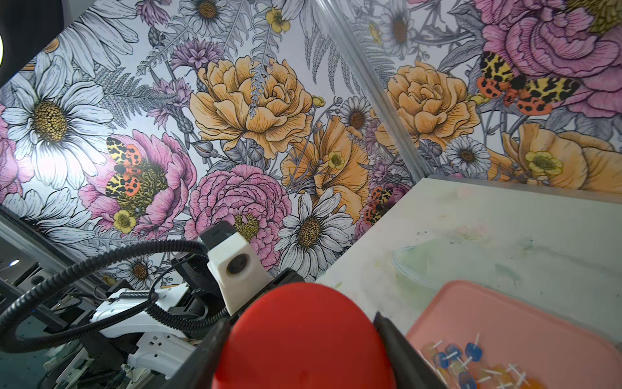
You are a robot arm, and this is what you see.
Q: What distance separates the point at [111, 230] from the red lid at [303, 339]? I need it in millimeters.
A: 794 mm
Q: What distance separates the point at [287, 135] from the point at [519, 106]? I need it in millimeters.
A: 548 mm
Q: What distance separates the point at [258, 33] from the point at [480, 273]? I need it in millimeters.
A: 775 mm
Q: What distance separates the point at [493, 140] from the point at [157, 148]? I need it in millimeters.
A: 878 mm
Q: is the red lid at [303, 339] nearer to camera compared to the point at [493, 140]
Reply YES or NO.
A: YES
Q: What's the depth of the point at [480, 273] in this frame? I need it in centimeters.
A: 42.8 cm
